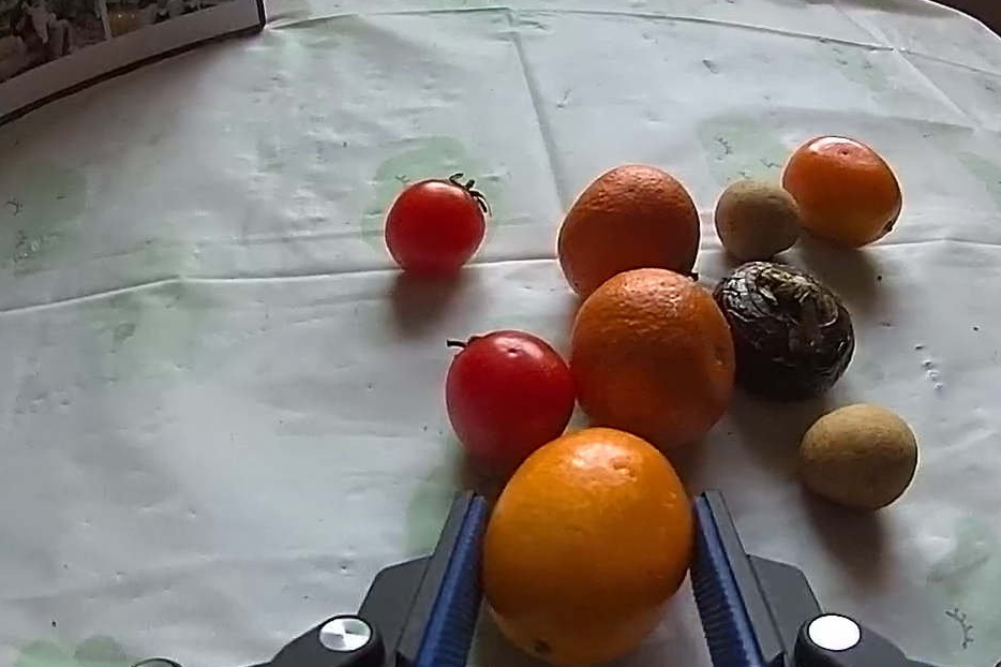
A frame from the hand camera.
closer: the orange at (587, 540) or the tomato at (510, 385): the orange
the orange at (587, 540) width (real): 34 mm
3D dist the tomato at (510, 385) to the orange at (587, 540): 41 mm
